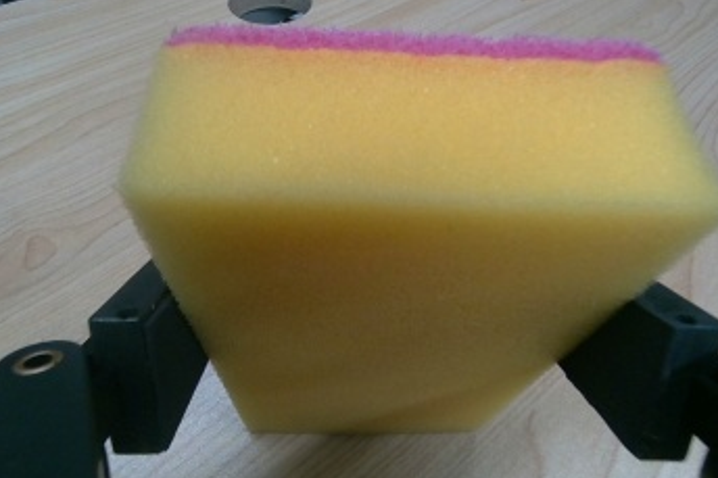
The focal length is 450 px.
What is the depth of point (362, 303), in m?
0.06
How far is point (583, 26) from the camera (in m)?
0.27
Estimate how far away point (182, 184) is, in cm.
4.4
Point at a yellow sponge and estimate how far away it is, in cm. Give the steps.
Location: (414, 195)
Endpoints: (138, 229), (712, 229)
Apparent size = 712 - 138 = 574 px
Physical size ~ 6.2 cm
Depth = focal length * physical size / apparent size = 450 * 6.2 / 574 = 4.9 cm
